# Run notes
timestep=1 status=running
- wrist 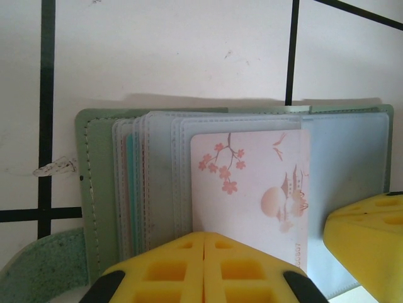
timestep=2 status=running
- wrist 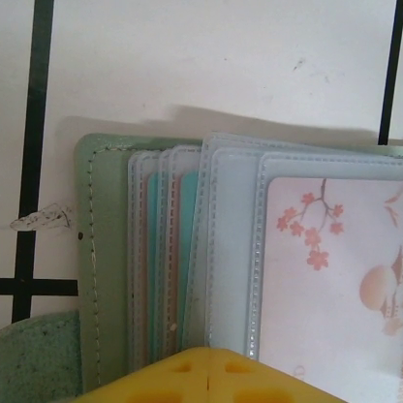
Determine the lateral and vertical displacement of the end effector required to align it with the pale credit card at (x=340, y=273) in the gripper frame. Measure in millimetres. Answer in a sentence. Along its own axes, the gripper should go toward the pale credit card at (x=340, y=273) by 35 millimetres right and 16 millimetres up.
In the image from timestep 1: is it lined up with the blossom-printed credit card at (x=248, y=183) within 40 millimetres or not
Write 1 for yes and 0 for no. 1
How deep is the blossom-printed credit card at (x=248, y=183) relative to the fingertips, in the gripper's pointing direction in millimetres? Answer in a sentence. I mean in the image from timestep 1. Projected onto the approach axis, the distance from the fingertips to the blossom-printed credit card at (x=248, y=183) comes to 13 millimetres.
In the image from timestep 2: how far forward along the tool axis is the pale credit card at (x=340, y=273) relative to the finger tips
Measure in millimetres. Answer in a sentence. Measured along the approach axis, the fingertips are short of the pale credit card at (x=340, y=273) by 17 millimetres.
